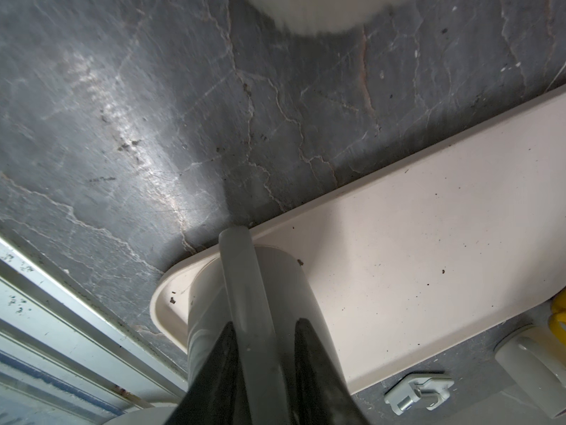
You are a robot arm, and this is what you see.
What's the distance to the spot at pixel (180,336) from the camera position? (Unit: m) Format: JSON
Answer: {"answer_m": 0.155}
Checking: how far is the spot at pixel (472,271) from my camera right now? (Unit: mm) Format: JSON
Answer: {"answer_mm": 248}
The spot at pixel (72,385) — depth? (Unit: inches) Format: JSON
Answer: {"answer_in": 6.4}
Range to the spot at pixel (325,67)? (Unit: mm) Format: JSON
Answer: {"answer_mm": 108}
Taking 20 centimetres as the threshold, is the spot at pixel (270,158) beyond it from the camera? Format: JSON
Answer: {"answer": false}
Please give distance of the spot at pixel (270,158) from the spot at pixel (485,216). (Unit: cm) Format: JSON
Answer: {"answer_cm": 19.2}
